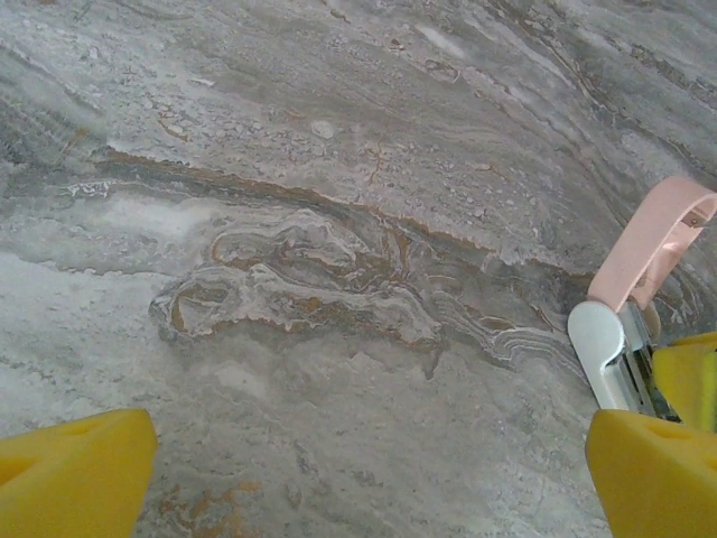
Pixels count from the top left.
[request] Next: the spot at pixel x=220, y=483 or the spot at pixel x=409, y=243, which is closer to the camera?
[reply] spot at pixel x=220, y=483
[request] Straight-line distance, the spot at pixel x=220, y=483 to the spot at pixel x=368, y=382 (cm)? Digits only.
[reply] 5.7
[request] What depth does the camera see the spot at pixel x=73, y=484 at (cm)? Digits only.
[reply] 7.0
[request] From the camera, how far is the spot at pixel x=368, y=382 (cm)? Digits only.
[reply] 15.6
[request] Between the spot at pixel x=110, y=428 and the spot at pixel x=185, y=410, how far is it (cm)? Digits only.
[reply] 5.5
[request] Guess how far the spot at pixel x=388, y=382 is from the lens. Answer in cm. Digits only.
[reply] 15.9
